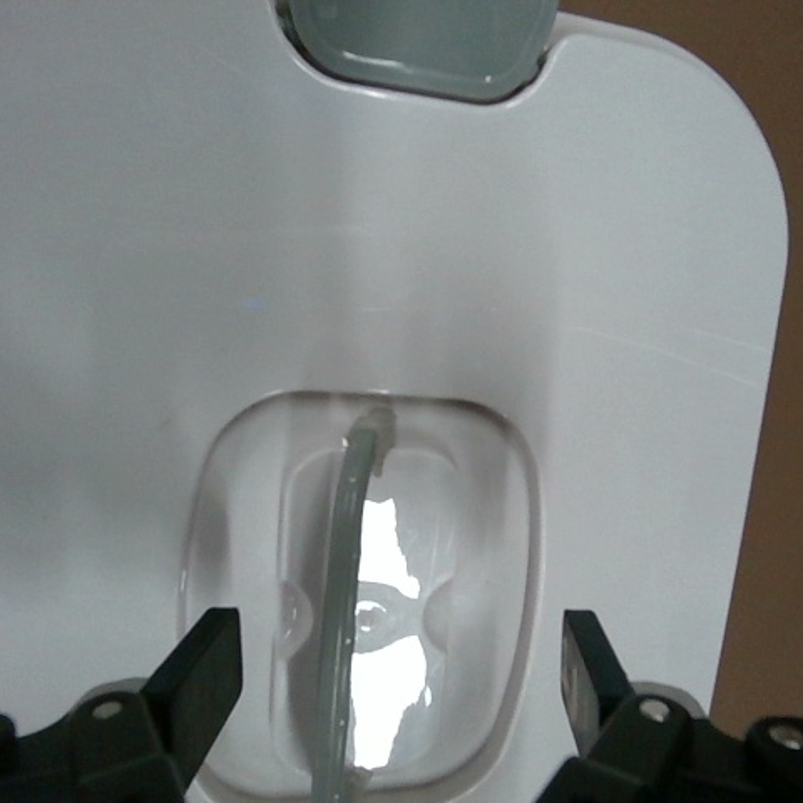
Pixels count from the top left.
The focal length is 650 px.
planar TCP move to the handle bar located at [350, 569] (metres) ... left by 0.018, up by 0.010
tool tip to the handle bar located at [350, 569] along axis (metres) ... 0.035
